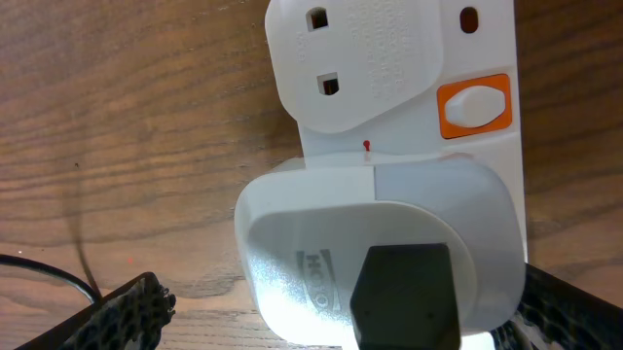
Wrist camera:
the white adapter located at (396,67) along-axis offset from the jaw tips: 2.1 centimetres.
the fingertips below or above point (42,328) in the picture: Above.
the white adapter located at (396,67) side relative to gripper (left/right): Right.
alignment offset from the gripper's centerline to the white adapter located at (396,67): 2.5 centimetres right and 6.1 centimetres up.
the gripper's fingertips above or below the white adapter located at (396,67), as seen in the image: Below.
